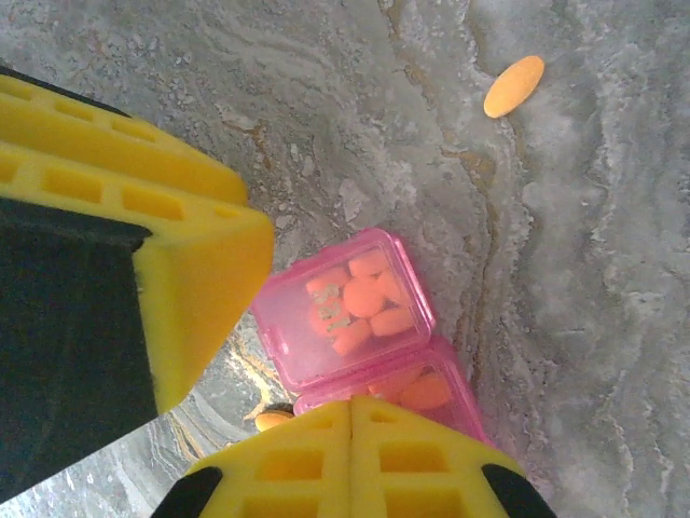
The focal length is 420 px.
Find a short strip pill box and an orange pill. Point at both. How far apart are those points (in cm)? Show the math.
Short strip pill box: at (346, 321), depth: about 10.0 cm
Orange pill: at (362, 299), depth: about 9.8 cm
Offset across the image: about 0.6 cm
Depth offset = 10.0 - 9.8 = 0.2 cm
Total distance = sqrt(offset across the image^2 + depth offset^2) = sqrt(0.6^2 + 0.2^2) = 0.6 cm
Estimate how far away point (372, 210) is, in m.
0.11
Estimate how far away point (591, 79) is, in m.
0.10
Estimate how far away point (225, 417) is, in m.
0.13
